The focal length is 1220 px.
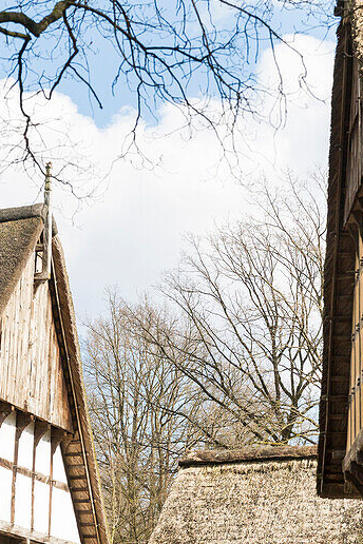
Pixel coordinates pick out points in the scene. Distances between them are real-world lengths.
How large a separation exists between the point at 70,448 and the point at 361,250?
10.00 m

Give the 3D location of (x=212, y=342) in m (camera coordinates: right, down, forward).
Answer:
(0.97, 2.20, 38.08)

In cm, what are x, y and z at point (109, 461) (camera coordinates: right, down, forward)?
(-246, 644, 4102)

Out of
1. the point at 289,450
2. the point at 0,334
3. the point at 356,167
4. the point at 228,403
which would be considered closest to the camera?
the point at 356,167

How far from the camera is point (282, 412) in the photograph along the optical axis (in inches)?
1462

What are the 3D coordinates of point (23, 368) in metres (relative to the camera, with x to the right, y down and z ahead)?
(-2.88, 1.76, 22.07)

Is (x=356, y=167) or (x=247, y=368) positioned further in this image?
(x=247, y=368)

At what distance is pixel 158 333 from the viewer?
4070 cm

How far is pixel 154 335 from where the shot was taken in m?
41.1

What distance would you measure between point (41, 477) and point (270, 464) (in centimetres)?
1120

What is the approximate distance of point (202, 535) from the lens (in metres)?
31.4

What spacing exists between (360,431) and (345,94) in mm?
4355

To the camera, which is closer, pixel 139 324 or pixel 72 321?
pixel 72 321

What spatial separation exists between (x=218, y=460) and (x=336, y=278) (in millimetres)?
17294

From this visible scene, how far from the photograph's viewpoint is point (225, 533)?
31254mm

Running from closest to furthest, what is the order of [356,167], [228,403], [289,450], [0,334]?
[356,167] → [0,334] → [289,450] → [228,403]

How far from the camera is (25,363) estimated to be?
2221cm

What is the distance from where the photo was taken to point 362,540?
2969 cm

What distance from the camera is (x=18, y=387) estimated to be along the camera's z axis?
21.7 meters

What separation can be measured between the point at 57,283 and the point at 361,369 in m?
9.56

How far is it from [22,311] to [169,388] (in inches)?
759

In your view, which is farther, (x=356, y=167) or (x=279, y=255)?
(x=279, y=255)

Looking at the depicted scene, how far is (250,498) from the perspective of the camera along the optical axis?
3209 centimetres
